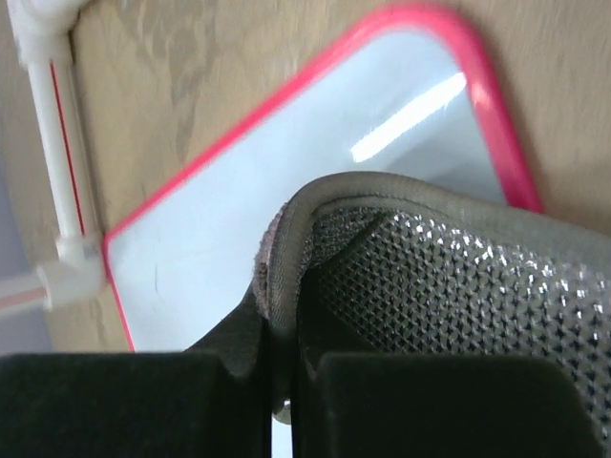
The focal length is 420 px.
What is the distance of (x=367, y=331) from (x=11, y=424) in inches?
4.07

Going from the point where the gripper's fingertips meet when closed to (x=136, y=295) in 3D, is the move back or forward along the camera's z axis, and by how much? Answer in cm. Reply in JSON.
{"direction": "forward", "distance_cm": 14.2}

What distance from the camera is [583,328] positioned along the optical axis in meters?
0.088

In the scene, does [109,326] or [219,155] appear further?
[109,326]

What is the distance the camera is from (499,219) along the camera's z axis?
9.4 centimetres

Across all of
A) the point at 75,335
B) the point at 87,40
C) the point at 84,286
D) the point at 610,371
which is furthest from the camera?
the point at 75,335

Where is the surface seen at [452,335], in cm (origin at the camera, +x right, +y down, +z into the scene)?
(3.8, 2.8, 10.9)

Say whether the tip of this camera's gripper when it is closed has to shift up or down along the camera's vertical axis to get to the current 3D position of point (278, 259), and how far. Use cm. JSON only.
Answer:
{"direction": "up", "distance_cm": 2.1}

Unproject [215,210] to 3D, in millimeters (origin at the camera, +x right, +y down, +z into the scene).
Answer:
(-42, -9, 193)

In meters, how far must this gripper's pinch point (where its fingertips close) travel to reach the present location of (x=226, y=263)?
0.056

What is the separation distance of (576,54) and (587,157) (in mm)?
21

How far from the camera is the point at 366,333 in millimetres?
123

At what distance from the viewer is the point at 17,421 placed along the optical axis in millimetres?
29

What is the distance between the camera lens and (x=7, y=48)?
1.418 feet

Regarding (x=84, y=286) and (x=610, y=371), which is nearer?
(x=610, y=371)

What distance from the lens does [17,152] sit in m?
0.500

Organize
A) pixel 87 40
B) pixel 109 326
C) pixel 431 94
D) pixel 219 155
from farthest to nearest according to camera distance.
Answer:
1. pixel 109 326
2. pixel 87 40
3. pixel 219 155
4. pixel 431 94

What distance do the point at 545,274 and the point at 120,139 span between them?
0.248m

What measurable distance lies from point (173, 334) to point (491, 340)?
20.3cm

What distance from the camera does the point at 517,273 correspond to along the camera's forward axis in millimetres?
95

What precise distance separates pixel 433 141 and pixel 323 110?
1.61 inches

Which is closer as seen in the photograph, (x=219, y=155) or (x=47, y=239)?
(x=219, y=155)

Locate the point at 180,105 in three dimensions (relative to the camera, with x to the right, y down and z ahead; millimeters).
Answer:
(-60, -60, 198)

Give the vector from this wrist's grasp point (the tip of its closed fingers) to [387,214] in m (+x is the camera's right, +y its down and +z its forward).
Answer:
(0.030, -0.032, -0.037)

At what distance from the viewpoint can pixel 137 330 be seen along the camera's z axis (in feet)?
0.987

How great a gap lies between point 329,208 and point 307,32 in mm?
63

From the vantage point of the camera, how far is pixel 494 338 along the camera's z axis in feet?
0.336
